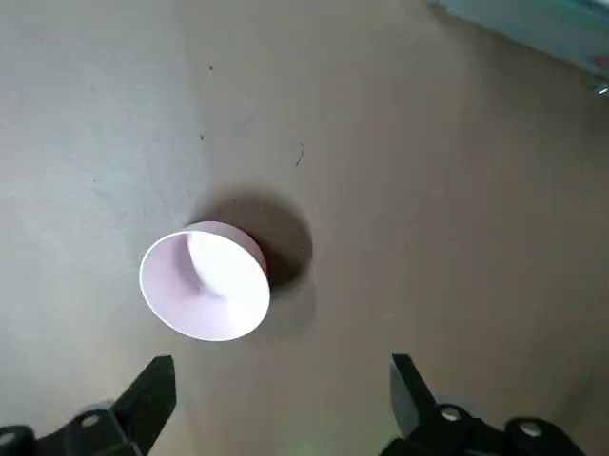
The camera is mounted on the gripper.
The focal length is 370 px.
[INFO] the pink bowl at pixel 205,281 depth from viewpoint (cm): 40
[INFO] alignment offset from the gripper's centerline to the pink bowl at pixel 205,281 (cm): 10 to the left / 3 down
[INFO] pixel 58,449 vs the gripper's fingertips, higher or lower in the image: lower
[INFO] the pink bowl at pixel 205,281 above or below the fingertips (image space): above
